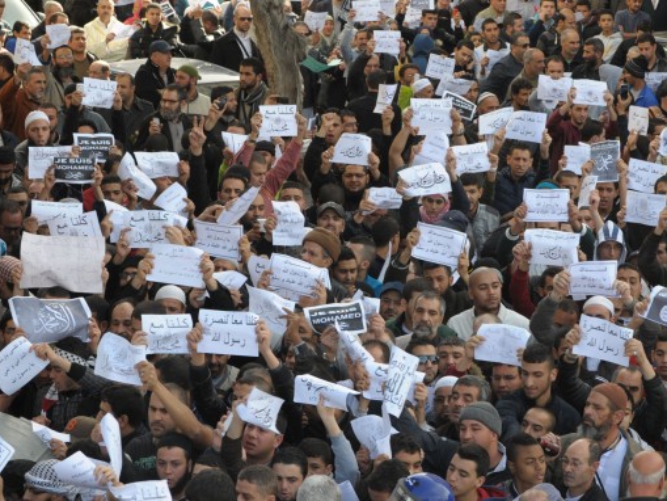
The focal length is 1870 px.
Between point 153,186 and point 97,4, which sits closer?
point 153,186

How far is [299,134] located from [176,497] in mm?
5881

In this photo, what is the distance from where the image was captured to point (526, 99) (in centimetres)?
1707

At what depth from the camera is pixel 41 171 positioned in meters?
13.8

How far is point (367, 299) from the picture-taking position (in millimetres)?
11410

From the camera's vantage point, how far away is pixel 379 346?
1064cm

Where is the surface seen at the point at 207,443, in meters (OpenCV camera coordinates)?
(-0.67, 1.03, 9.91)

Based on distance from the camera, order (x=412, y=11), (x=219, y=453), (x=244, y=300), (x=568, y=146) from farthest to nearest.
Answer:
(x=412, y=11), (x=568, y=146), (x=244, y=300), (x=219, y=453)

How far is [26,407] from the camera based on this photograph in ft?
35.5

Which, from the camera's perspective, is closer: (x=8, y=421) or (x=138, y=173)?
(x=8, y=421)

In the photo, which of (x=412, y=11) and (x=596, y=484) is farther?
(x=412, y=11)

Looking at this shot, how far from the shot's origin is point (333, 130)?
15376mm

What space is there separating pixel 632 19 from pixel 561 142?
15.9 ft

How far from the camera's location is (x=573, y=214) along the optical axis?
44.3 feet

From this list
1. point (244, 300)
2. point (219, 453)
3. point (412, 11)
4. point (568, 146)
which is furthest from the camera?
point (412, 11)

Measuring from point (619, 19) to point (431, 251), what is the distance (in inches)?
359

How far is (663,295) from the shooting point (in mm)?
11394

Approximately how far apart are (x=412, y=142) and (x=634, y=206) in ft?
7.29

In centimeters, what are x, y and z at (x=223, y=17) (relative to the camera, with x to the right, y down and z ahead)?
(-131, -276, 2219)

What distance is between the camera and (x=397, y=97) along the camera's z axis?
56.6 feet

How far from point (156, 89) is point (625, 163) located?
4.33 m

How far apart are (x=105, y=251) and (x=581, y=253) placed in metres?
3.30

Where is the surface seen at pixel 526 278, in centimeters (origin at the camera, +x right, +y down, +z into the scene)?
(133, 19, 1293)
